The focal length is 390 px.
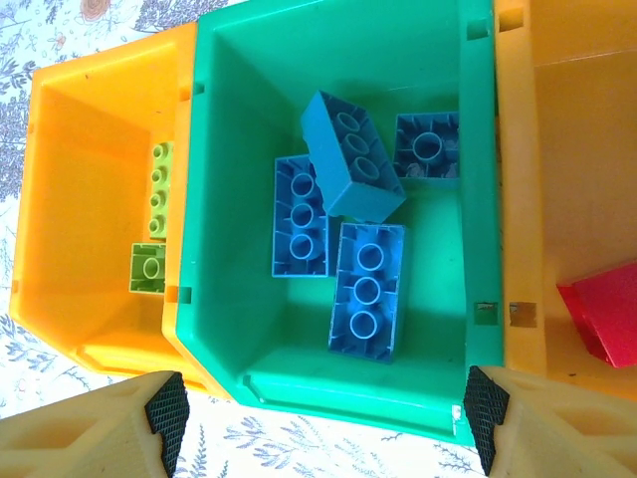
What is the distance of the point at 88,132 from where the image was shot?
0.783ft

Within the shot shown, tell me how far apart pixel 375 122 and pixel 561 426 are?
0.177 metres

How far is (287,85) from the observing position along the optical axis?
0.681 feet

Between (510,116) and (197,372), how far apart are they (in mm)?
165

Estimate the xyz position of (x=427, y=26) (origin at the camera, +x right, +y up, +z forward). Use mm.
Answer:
(43, 87, 157)

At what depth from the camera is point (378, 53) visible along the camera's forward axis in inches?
6.99

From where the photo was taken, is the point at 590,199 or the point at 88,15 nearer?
the point at 590,199

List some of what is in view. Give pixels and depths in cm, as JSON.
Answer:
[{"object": "green bin", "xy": [438, 250], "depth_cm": 19.3}, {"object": "red brick", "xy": [602, 310], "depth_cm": 13.5}]

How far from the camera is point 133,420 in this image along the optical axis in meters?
0.070

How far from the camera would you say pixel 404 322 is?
0.622 feet

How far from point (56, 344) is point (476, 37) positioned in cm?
25.9

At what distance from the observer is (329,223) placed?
0.193 m

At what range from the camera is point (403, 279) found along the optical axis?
182 mm

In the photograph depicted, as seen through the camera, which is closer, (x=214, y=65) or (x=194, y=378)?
(x=214, y=65)

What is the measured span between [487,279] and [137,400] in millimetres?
95

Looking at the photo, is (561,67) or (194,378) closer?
(561,67)

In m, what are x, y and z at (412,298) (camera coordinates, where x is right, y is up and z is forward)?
(0.046, -0.030, 0.195)

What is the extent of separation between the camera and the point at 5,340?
339 millimetres
